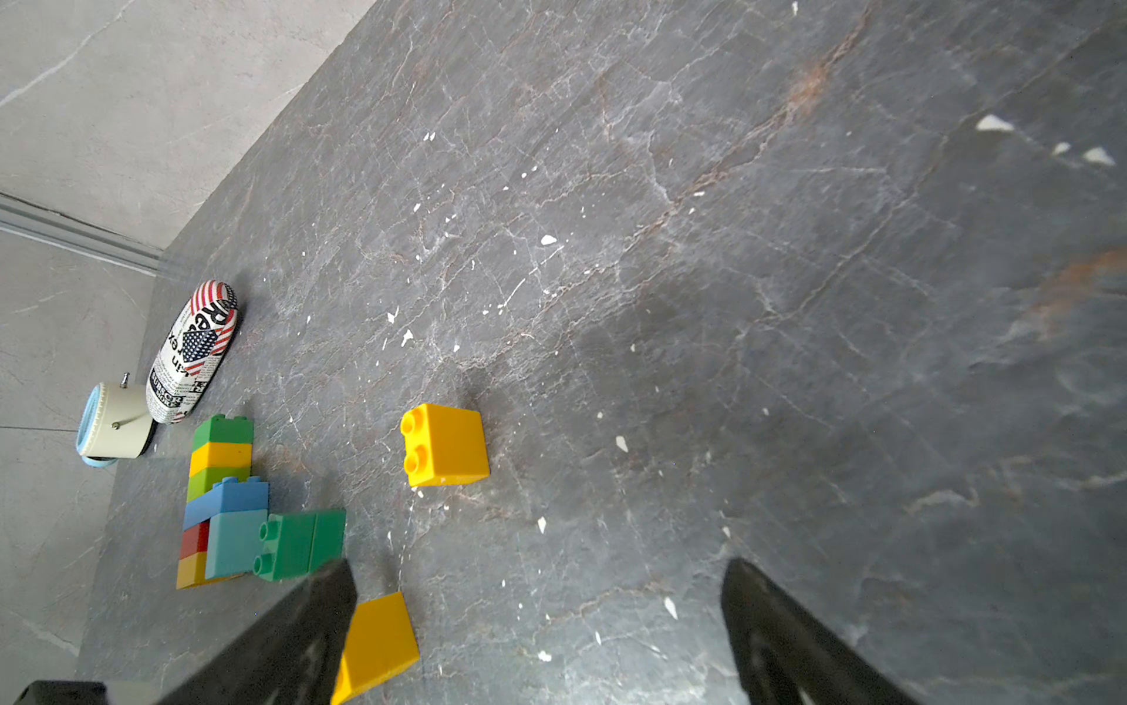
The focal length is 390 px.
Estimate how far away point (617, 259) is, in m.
0.185
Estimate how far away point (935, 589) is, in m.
0.110
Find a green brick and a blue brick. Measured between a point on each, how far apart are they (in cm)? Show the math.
Green brick: at (220, 429), depth ≈ 32.3 cm
Blue brick: at (232, 495), depth ≈ 28.8 cm
Difference in the image plane ≈ 5.4 cm
Depth difference = 32.3 - 28.8 = 3.5 cm
Straight-line distance = √(difference in the image plane² + depth difference²) = √(5.4² + 3.5²) = 6.4 cm
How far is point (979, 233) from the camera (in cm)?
12.0
